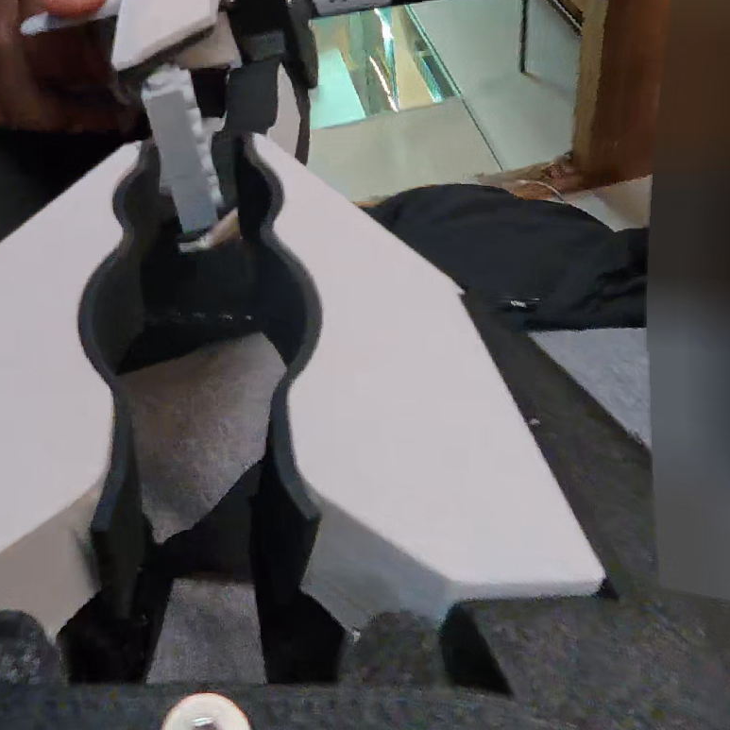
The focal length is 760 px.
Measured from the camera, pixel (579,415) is 3.5 in away.
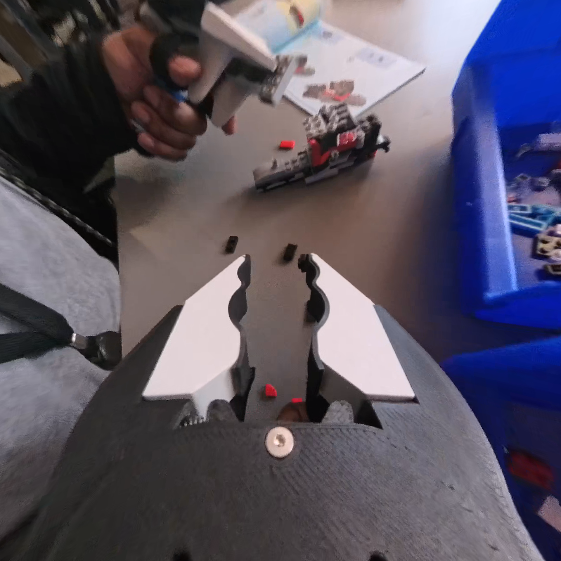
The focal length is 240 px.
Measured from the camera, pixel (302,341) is 7.1 in away.
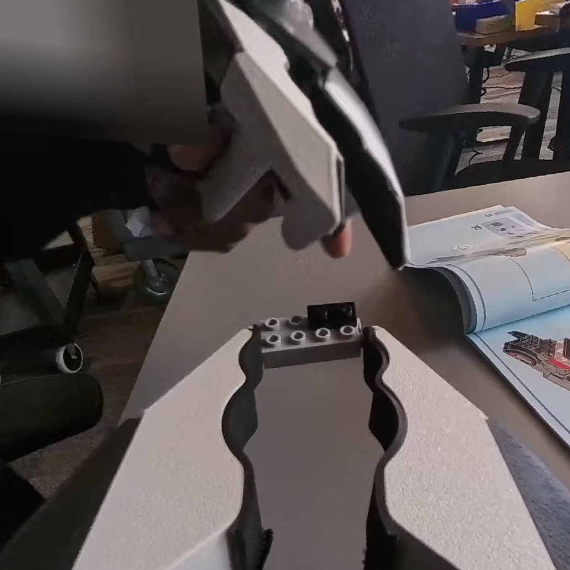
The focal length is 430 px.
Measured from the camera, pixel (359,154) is 7.2 in away.
